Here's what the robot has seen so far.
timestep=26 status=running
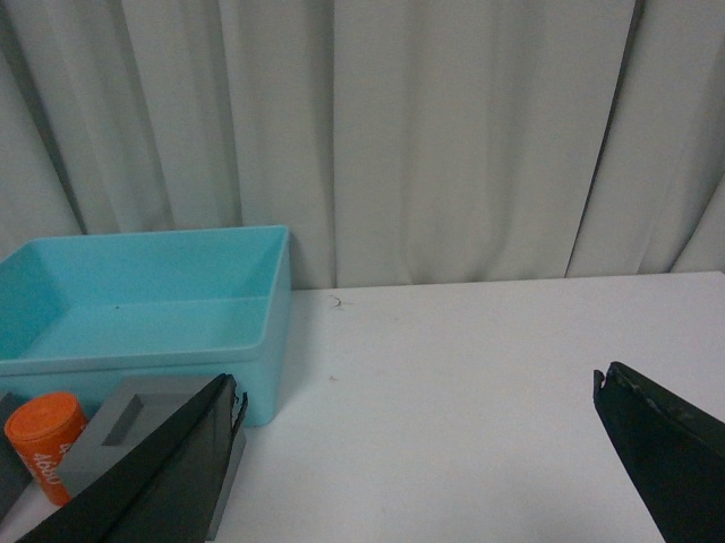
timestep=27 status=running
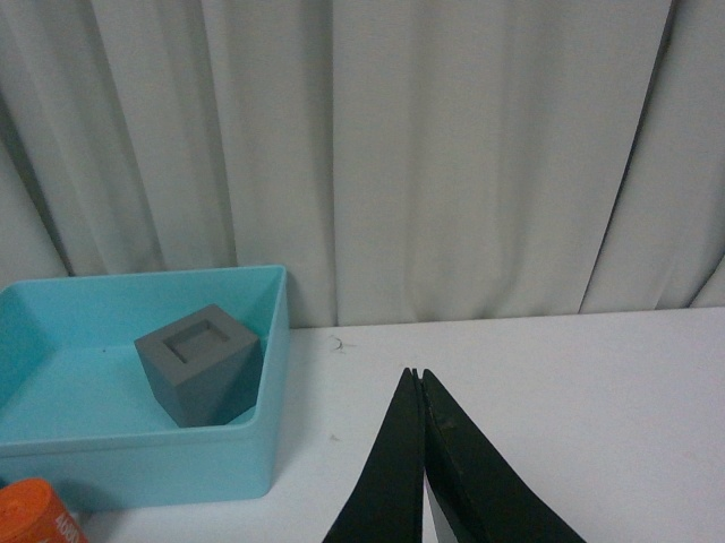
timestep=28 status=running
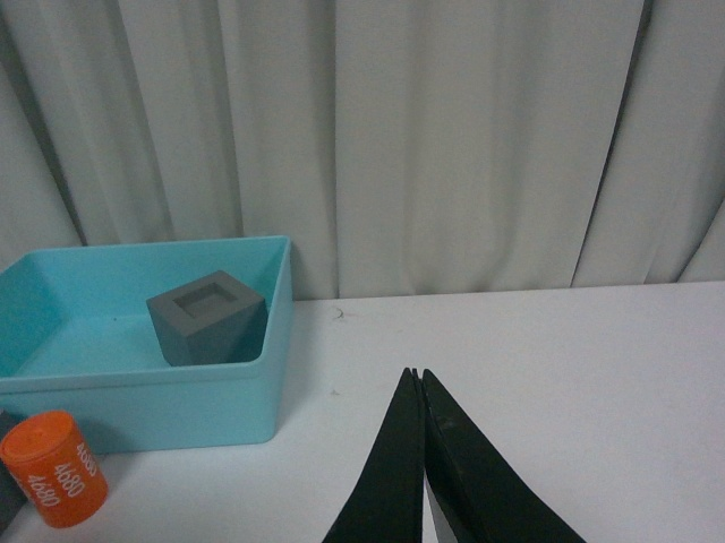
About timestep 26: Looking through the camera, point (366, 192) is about 536 mm away.
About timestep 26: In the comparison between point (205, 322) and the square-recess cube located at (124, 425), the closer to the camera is the square-recess cube located at (124, 425).
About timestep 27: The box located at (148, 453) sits 336 mm from the camera.
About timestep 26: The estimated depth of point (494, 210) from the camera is 572 mm.
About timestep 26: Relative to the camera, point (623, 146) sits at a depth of 513 mm.
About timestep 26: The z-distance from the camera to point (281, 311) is 488 mm.
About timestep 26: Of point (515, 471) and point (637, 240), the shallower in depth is point (515, 471).
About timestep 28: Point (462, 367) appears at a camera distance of 495 mm.
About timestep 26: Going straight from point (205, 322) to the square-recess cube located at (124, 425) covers 231 mm.
